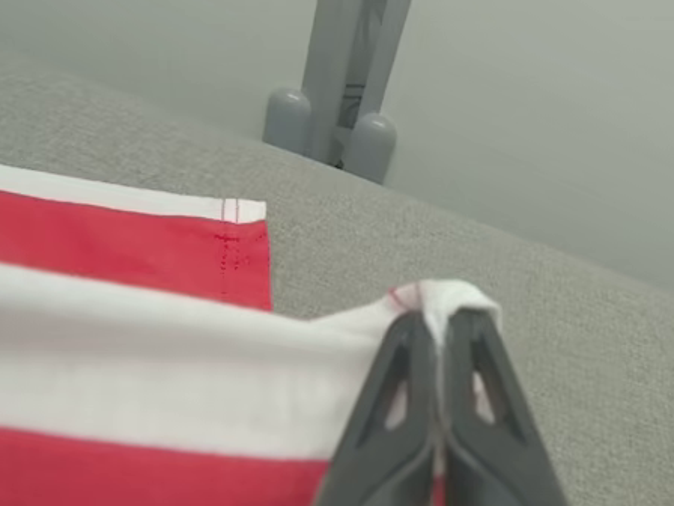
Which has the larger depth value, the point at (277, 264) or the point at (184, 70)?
the point at (184, 70)
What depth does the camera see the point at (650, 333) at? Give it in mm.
approximately 324 millimetres
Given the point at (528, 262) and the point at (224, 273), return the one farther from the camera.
the point at (528, 262)
